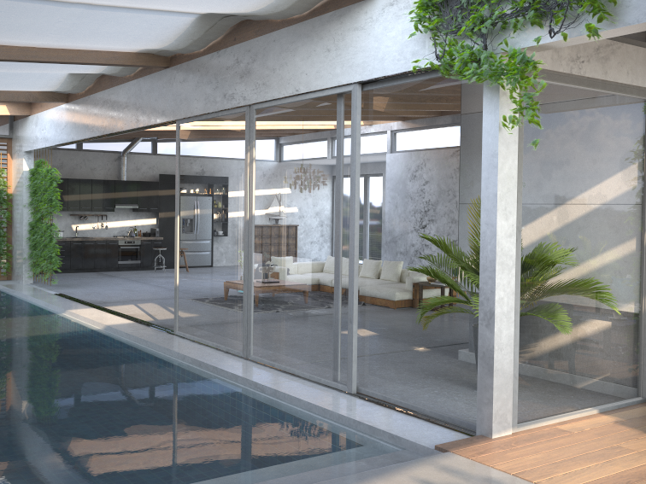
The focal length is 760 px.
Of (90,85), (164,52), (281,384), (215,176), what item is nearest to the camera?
(281,384)

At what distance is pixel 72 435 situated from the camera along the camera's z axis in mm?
5535

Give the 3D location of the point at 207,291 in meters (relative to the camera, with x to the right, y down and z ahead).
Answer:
(-1.37, 0.58, 8.92)

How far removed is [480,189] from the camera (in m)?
5.58

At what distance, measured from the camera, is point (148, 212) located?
65.3 feet

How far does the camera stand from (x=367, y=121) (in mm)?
6621

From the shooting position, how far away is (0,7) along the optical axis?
695 centimetres

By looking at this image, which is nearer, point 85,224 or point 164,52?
point 164,52

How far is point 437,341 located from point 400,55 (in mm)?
2298

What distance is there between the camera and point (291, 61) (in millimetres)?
7382

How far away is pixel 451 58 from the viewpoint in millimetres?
5510

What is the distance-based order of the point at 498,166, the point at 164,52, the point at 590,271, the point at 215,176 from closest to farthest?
the point at 498,166 → the point at 590,271 → the point at 215,176 → the point at 164,52

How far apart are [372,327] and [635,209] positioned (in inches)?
95.3

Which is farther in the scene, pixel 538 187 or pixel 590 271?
pixel 590 271

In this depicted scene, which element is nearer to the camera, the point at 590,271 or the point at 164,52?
the point at 590,271

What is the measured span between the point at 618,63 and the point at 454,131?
152 cm

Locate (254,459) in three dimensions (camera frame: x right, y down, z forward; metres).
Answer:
(-0.46, 1.46, 5.10)

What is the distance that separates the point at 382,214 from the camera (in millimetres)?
6472

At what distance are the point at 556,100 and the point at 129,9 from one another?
4253mm

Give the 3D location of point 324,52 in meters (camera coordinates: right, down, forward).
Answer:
(0.01, -1.75, 6.95)

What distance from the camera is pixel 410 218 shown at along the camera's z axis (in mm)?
6186

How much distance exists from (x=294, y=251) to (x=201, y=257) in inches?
78.7

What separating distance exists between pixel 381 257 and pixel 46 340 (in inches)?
199
